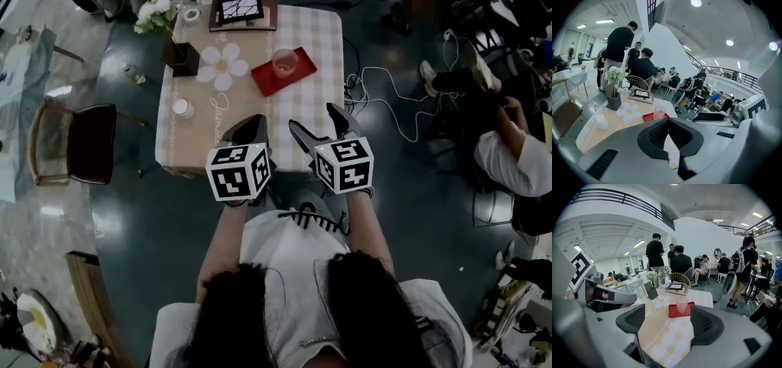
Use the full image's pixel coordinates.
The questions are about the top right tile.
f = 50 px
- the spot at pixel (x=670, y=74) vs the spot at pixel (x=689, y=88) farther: The spot at pixel (x=670, y=74)
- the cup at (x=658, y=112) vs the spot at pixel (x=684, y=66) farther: The spot at pixel (x=684, y=66)
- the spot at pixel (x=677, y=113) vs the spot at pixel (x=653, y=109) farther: The spot at pixel (x=677, y=113)
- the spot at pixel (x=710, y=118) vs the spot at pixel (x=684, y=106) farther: The spot at pixel (x=684, y=106)
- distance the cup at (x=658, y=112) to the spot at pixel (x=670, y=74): 3.24 m
